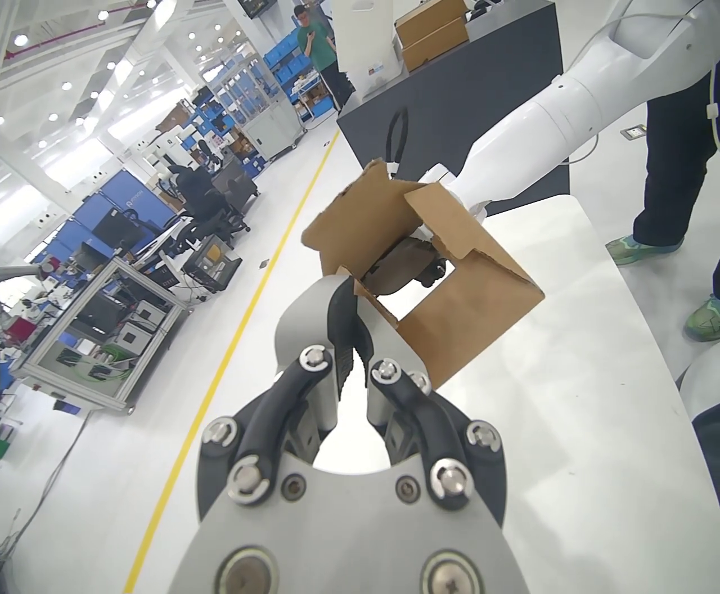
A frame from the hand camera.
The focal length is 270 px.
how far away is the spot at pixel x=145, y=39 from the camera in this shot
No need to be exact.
529 centimeters from the camera.
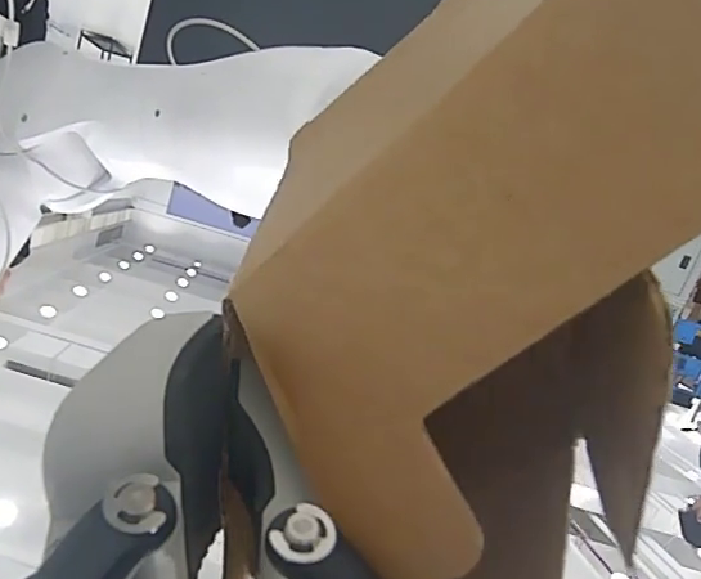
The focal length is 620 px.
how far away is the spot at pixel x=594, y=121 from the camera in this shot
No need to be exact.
9 centimeters from the camera.
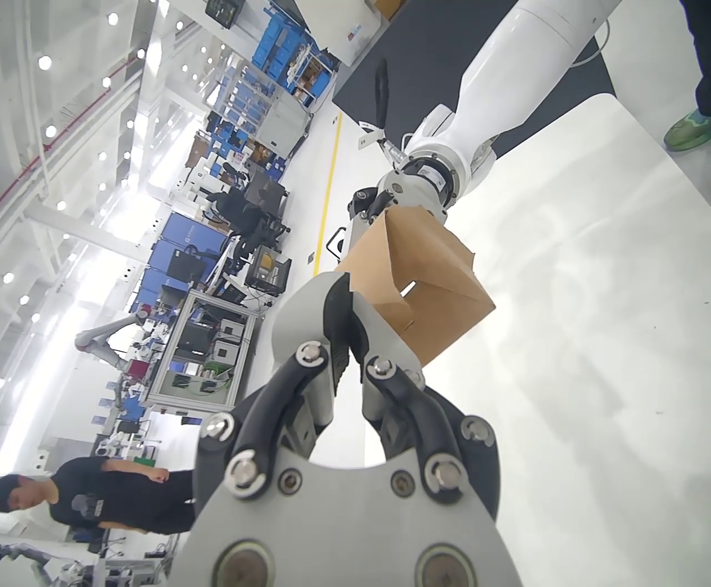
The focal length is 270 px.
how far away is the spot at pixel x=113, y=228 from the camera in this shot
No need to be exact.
635 centimeters from the camera.
